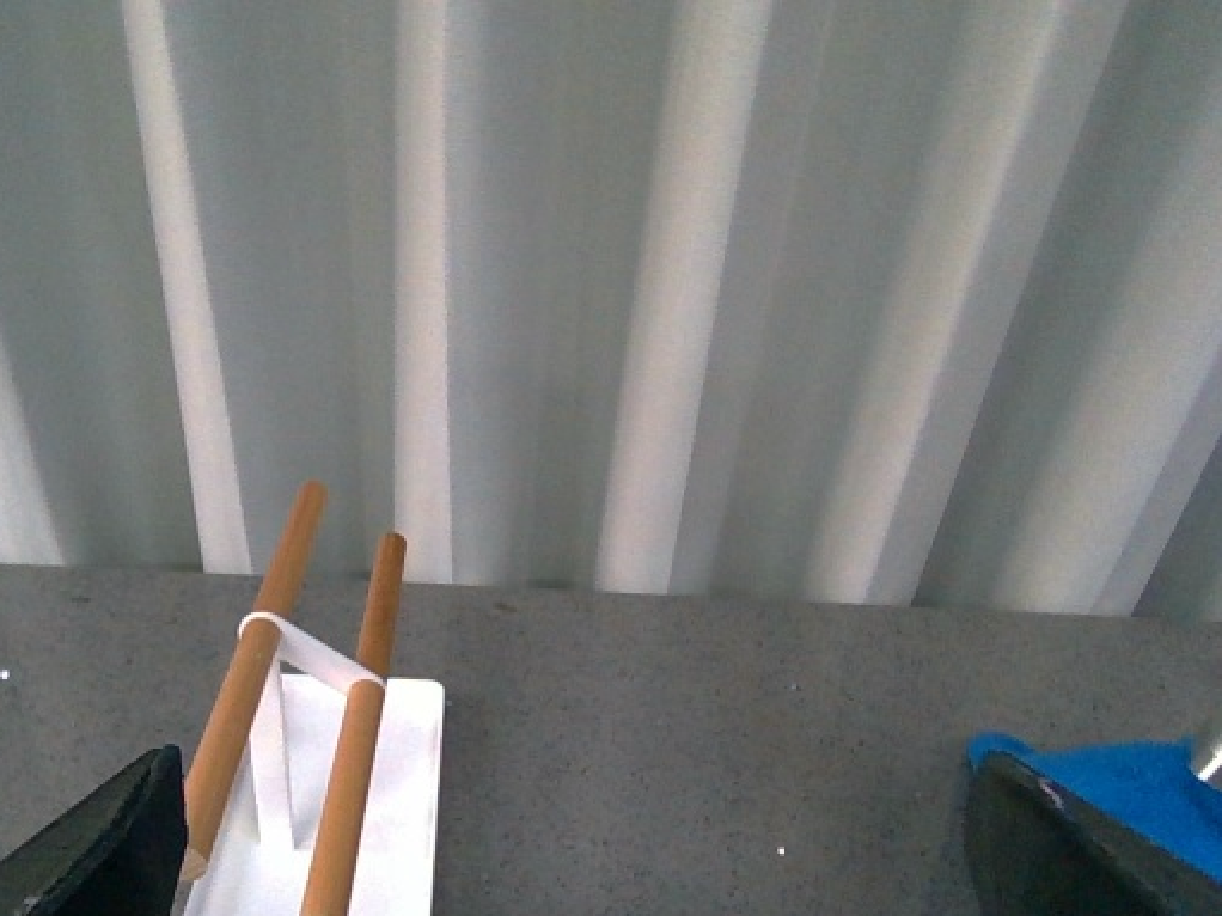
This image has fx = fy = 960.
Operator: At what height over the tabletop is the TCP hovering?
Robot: Approx. 28.5 cm.
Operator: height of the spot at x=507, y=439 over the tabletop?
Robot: Approx. 11.0 cm.
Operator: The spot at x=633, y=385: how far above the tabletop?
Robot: Approx. 15.2 cm.
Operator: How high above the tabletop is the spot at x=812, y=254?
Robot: Approx. 23.8 cm.
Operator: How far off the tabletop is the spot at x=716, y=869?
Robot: Approx. 0.0 cm.
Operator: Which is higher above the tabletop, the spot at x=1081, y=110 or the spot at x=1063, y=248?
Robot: The spot at x=1081, y=110.
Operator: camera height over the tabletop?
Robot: Approx. 35.6 cm.
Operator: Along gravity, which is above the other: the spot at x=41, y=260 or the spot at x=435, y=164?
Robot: The spot at x=435, y=164.
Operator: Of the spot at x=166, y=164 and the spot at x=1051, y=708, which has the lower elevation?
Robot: The spot at x=1051, y=708.
